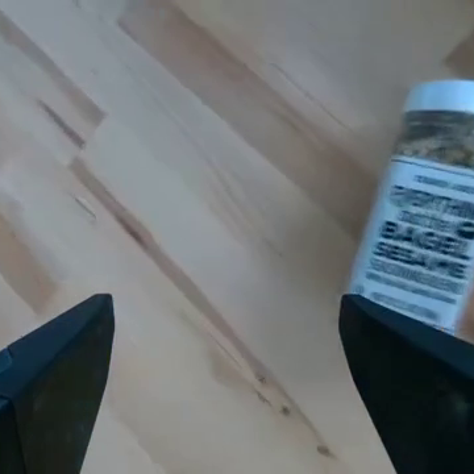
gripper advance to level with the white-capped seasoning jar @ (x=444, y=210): 6 cm
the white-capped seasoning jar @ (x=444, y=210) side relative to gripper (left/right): right
